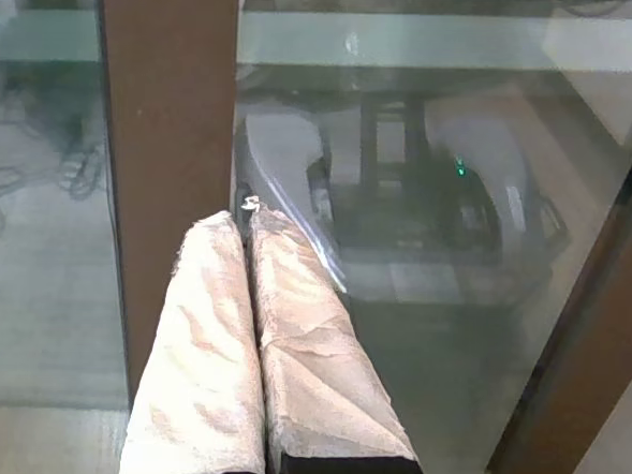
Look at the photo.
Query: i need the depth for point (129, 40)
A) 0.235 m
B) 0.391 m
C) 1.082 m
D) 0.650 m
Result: B
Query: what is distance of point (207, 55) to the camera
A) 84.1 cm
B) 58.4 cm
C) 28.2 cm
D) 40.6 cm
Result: D
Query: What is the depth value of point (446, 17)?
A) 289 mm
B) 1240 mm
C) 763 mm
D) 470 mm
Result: D
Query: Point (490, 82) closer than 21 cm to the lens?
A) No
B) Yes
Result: A
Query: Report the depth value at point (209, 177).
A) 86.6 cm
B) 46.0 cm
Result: B
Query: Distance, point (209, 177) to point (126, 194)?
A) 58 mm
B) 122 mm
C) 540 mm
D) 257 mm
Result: A
